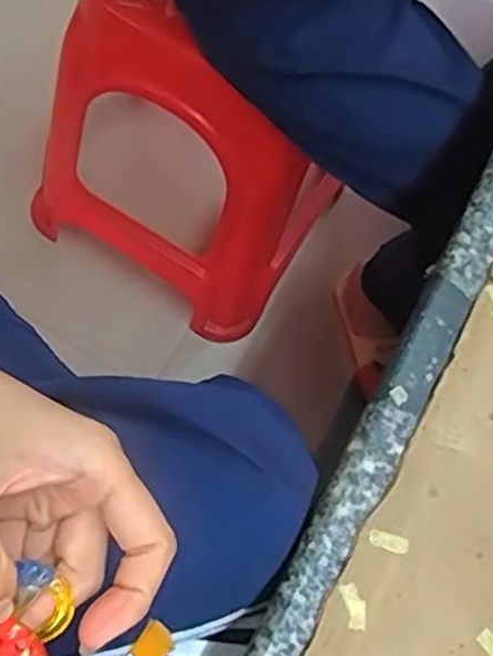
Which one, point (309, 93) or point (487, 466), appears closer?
point (487, 466)

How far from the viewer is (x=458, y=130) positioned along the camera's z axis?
25.36 inches

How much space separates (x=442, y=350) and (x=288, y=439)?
3.76 inches

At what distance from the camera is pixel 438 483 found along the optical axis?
384 millimetres

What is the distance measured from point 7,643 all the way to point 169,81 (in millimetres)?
692

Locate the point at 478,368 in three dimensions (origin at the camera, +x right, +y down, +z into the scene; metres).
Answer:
(0.122, 0.022, 0.415)

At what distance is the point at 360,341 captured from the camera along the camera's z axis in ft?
3.506

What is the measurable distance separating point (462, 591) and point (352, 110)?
1.428 ft

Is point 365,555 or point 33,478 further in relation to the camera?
point 365,555

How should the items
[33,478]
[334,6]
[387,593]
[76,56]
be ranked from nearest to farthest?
[33,478] < [387,593] < [334,6] < [76,56]

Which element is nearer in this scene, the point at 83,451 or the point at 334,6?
the point at 83,451

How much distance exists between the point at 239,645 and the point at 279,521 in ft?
0.258

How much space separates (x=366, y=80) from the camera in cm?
65.9

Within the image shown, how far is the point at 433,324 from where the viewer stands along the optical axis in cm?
42.5

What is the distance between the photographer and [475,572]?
37.4 cm

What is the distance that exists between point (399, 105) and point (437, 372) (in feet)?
1.054

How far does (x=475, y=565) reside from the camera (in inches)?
14.76

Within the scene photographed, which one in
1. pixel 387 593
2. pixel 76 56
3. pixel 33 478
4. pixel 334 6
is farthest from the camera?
pixel 76 56

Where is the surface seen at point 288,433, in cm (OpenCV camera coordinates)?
(2.2, 5.9, 42.1)

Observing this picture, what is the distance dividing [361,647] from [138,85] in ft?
2.234

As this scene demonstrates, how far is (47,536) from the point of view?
275 millimetres

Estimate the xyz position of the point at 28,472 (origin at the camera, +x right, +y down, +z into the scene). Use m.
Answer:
(-0.073, 0.048, 0.242)

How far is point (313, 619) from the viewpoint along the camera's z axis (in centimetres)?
35.6
